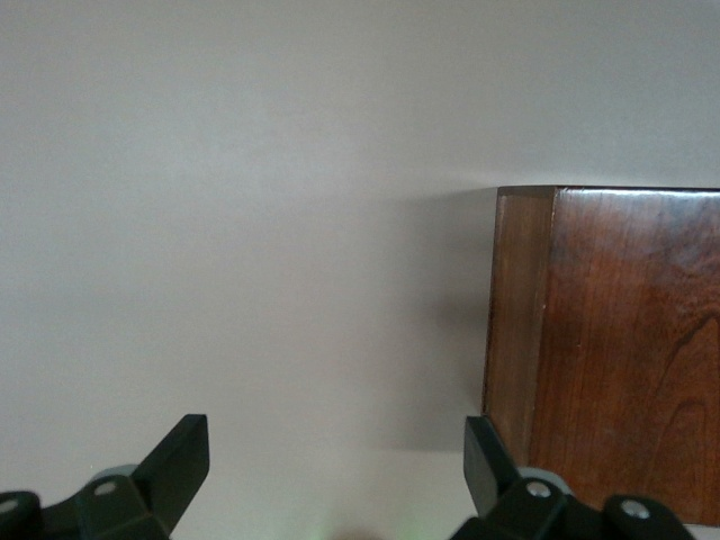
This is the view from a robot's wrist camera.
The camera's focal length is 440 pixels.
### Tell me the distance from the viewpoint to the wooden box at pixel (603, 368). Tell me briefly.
42.2 centimeters from the camera.

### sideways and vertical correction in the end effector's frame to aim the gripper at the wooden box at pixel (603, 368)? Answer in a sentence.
Move the gripper 24.4 centimeters right and 5.2 centimeters down.

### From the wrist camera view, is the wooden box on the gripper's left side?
no

